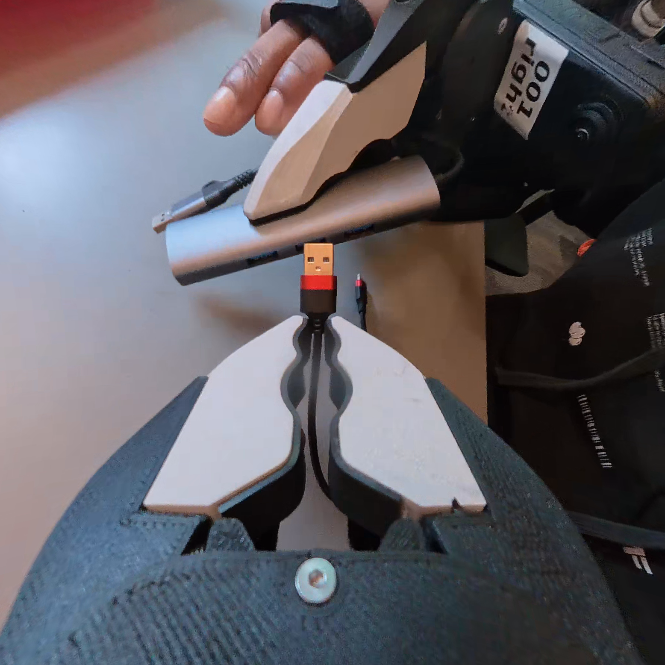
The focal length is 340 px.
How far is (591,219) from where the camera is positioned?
0.350 metres

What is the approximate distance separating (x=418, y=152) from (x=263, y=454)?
0.554 ft

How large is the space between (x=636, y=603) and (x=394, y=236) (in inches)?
11.06

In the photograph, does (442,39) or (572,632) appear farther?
(442,39)

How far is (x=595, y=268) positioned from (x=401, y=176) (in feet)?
0.714

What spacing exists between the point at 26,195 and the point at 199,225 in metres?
0.124

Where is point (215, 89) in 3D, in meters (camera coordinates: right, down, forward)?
(-0.087, -0.179, 0.257)

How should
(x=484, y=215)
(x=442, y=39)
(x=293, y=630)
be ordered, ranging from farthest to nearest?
(x=484, y=215) → (x=442, y=39) → (x=293, y=630)

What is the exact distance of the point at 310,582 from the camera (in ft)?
0.167

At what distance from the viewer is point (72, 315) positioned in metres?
0.176

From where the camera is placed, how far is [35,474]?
0.151 m

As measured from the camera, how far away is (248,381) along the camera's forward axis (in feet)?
0.303

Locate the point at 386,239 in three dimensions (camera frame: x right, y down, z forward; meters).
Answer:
(0.044, -0.076, 0.288)

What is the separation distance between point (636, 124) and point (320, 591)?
7.38 inches

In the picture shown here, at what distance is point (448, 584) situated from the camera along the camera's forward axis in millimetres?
49

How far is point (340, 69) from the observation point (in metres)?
0.128

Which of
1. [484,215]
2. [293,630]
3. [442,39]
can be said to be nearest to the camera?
[293,630]

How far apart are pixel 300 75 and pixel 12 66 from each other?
19.4 cm

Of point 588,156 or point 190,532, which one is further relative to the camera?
point 588,156

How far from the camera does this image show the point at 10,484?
14.6cm

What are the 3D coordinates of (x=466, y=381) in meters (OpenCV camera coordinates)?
(0.107, 0.040, 0.281)

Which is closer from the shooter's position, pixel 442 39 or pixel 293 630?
pixel 293 630

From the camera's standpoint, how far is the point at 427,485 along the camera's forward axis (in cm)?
6.7
